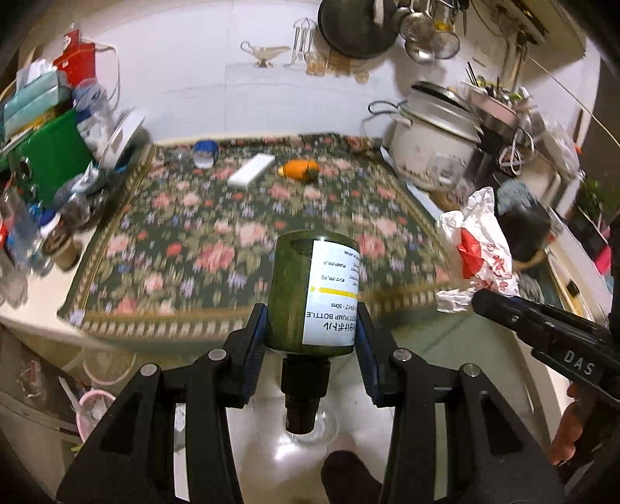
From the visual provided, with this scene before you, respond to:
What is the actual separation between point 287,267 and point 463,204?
0.62 meters

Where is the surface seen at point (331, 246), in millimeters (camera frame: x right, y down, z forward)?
(8, -2, 96)

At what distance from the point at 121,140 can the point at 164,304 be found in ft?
1.31

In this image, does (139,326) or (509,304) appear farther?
(139,326)

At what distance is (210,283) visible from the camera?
12.25 inches

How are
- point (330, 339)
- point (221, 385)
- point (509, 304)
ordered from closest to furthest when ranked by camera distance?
point (221, 385) → point (330, 339) → point (509, 304)

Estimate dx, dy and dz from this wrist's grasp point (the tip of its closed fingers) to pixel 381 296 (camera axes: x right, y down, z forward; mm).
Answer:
(104, 33, 207)

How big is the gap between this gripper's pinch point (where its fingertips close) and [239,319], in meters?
0.18

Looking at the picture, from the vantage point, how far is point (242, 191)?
0.47m

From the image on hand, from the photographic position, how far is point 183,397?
0.06 meters

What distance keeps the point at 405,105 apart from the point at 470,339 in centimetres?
64.4

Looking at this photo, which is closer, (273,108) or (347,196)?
(347,196)

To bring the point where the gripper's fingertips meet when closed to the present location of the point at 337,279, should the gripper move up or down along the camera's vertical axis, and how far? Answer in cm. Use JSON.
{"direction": "up", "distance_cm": 2.3}

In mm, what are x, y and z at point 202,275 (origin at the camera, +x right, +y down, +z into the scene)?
(-156, 36, 319)

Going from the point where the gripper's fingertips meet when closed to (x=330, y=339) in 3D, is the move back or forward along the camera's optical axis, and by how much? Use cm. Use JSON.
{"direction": "back", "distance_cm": 4.3}

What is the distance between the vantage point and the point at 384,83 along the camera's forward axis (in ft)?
1.85

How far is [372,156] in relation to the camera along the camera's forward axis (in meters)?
0.65

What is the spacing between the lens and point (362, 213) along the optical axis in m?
0.48

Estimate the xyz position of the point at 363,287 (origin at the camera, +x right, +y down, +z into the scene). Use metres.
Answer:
(0.078, 0.056, 0.344)

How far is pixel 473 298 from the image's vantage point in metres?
0.13

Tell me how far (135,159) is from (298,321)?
1.932 feet

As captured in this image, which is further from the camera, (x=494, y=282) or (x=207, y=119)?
(x=207, y=119)

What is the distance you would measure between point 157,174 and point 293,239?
22.87 inches

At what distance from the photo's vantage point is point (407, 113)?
0.51 metres

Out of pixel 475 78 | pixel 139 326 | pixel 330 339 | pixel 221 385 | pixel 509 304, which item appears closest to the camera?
pixel 221 385

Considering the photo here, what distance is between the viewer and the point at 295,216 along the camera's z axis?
1.441 feet

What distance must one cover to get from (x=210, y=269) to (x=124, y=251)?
0.582ft
